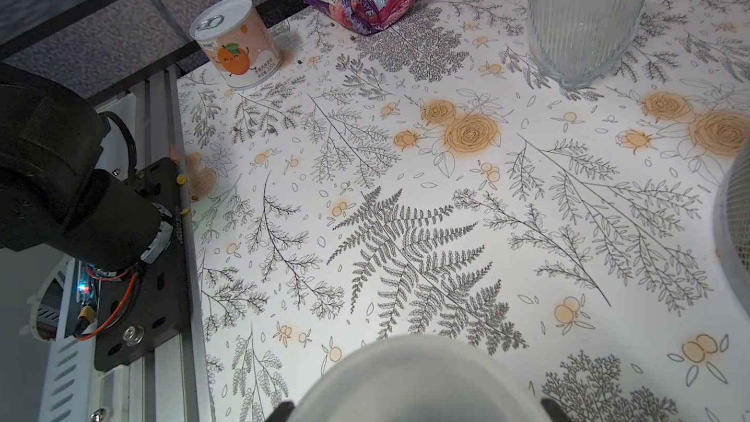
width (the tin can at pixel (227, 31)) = 6.8 cm
